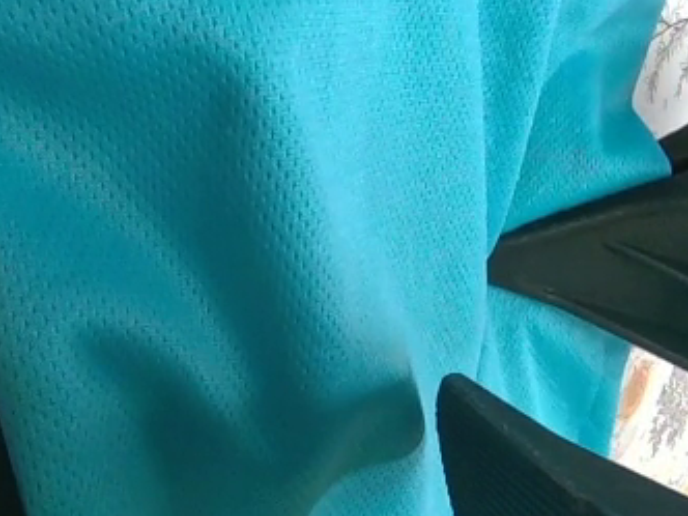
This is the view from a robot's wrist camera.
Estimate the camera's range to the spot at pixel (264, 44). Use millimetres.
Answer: 101 mm
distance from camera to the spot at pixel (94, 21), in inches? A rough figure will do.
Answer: 4 in
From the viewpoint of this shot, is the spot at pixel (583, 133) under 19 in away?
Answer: Yep
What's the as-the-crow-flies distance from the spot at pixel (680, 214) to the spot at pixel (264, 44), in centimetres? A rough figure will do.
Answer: 16 cm
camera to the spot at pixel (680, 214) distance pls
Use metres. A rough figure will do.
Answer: 0.22 m
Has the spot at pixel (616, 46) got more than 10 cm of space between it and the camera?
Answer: Yep
